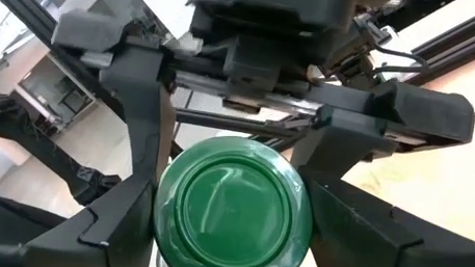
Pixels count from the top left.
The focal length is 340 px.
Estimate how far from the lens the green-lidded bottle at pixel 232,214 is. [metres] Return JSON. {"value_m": 0.090}
